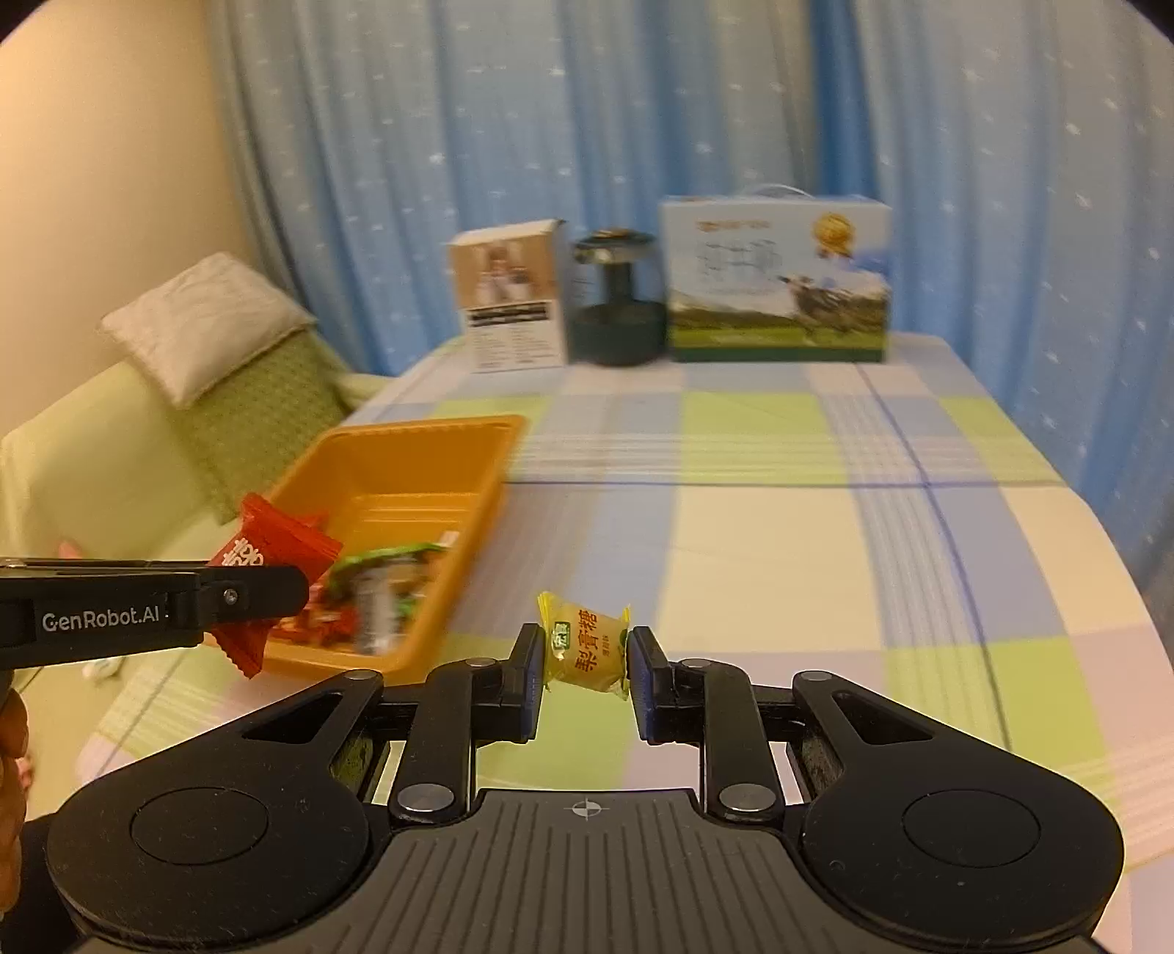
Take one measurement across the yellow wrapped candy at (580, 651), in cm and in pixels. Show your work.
Real size ≈ 2.1 cm
Endpoints: (574, 685), (589, 609)
Size in the image = √((589 - 574)² + (685 - 609)²) = 77 px
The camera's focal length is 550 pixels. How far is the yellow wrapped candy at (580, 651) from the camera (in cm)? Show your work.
Depth = focal length · real size / size in the image = 550 · 2.1 / 77 = 15.0 cm
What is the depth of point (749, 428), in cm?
52.2
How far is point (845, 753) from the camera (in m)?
0.063
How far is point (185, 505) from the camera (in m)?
1.139
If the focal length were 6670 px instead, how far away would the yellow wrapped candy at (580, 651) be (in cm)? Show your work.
Depth = focal length · real size / size in the image = 6670 · 2.1 / 77 = 181.9 cm
